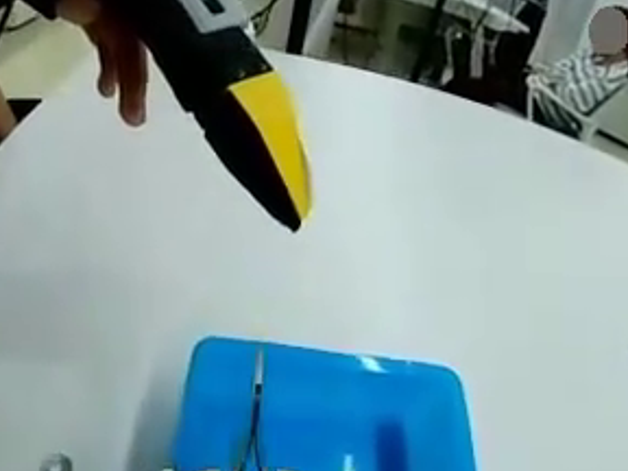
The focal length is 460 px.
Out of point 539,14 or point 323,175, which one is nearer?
point 323,175

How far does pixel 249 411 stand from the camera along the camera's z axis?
21.1 centimetres

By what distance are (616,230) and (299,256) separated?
430 millimetres

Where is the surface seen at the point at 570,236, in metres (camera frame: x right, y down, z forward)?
(0.276, -0.003, 0.441)

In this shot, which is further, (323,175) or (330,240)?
(323,175)

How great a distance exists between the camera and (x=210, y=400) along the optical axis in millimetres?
198

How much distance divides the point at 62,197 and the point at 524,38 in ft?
7.749

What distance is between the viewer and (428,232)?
0.373 m

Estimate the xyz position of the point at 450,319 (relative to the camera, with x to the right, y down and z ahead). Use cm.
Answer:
(9.5, 5.6, 30.5)

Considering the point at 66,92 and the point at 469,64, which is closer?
the point at 66,92

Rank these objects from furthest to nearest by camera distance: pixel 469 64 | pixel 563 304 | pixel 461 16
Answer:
pixel 469 64 > pixel 461 16 > pixel 563 304

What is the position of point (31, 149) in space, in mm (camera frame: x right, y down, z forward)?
(-238, -79, 337)

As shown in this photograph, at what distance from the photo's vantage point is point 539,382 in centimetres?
28.1

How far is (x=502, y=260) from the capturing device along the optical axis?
37.2 cm

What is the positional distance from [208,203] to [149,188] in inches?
1.88

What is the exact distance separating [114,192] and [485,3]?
205.1 cm

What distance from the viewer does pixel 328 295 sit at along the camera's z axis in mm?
294

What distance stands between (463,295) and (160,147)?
0.274 m

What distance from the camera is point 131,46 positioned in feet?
0.613

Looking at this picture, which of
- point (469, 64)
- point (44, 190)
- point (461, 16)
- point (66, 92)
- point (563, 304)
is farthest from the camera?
point (469, 64)

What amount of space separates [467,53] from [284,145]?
2297 mm

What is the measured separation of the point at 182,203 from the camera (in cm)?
32.6

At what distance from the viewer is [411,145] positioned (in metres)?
0.488
